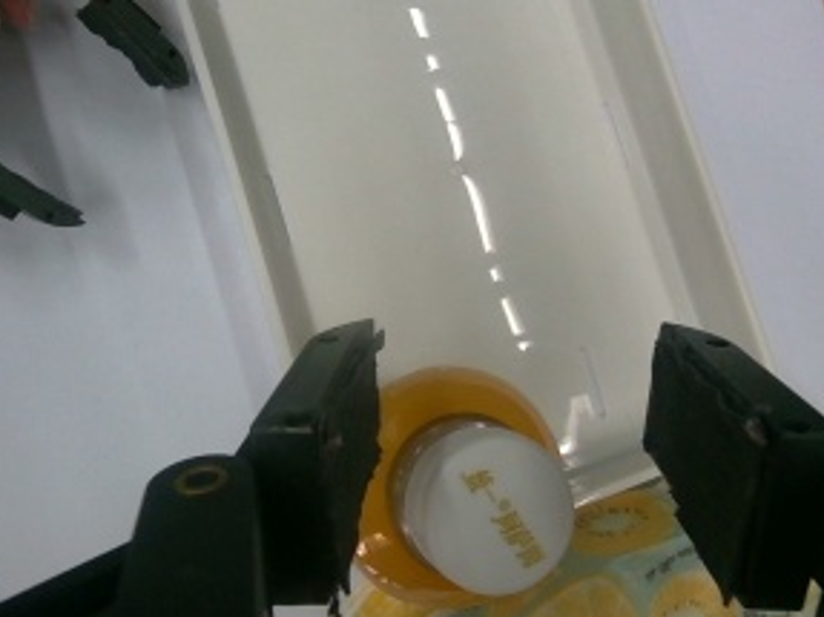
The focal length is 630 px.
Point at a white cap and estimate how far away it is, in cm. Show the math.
Position in the image: (492, 523)
Edge pixels: (450, 578), (521, 434)
Size in the image = √((521 − 450)² + (578 − 434)²) = 161 px
True size ≈ 3.4 cm
Distance = focal length × true size / size in the image = 630 × 3.4 / 161 = 13.3 cm
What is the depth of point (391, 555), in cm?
15.9
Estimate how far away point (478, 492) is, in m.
0.133
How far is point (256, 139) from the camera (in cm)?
27.7
